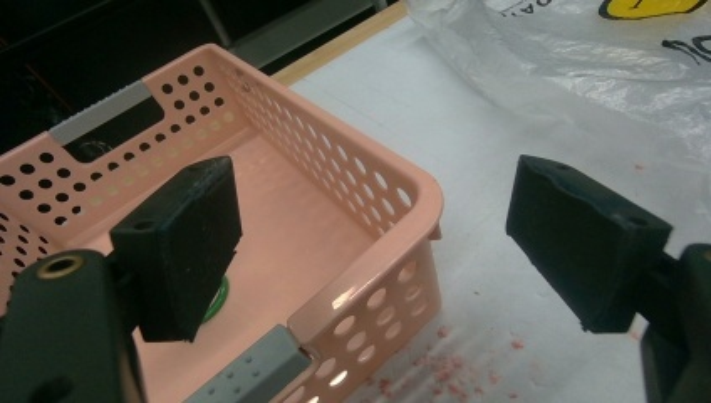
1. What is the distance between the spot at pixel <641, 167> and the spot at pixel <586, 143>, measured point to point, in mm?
33mm
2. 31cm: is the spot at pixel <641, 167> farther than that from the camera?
no
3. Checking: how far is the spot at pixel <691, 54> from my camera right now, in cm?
24.5cm
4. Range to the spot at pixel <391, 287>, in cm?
13.4cm
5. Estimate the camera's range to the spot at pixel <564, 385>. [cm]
14.3cm
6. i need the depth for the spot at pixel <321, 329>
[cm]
10.0cm
